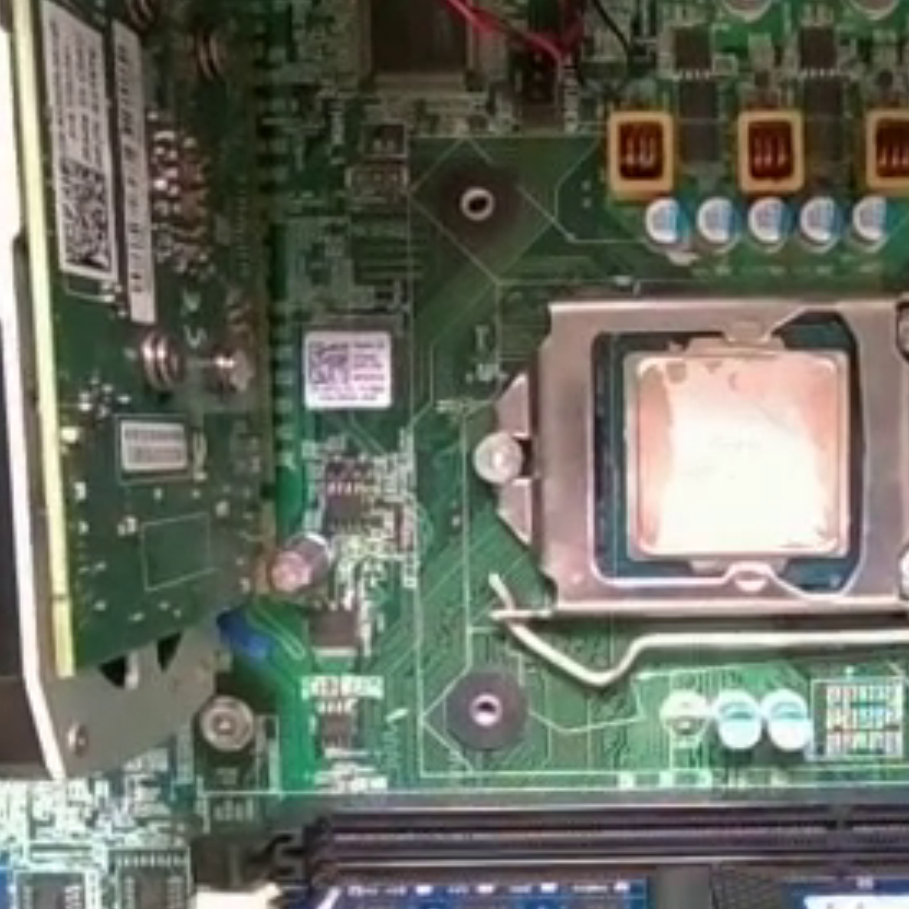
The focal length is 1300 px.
**Would the square processor socket at (739, 474) go between two walls 2 centimetres apart? Yes or no?**
No.

**From this vantage point, how far off is the motherboard at (418, 260)?**
19.2 centimetres.

